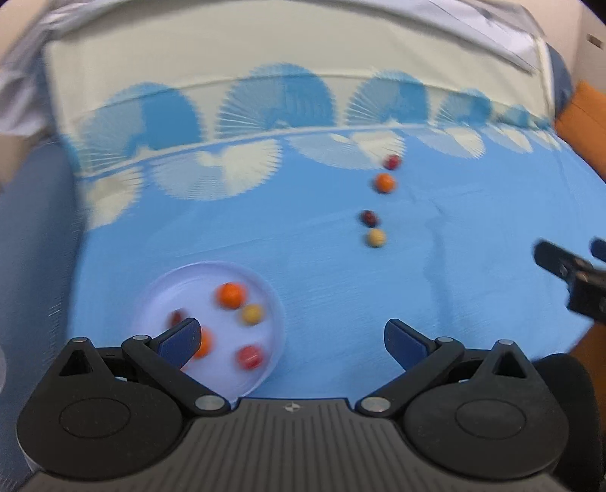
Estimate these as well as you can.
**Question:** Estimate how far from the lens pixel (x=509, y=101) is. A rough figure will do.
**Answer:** roughly 0.68 m

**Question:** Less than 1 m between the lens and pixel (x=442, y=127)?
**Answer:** yes

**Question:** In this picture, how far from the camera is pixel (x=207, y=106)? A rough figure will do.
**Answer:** roughly 0.50 m

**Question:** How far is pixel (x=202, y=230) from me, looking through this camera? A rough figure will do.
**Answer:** roughly 0.44 m

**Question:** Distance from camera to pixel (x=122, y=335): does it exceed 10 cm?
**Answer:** yes

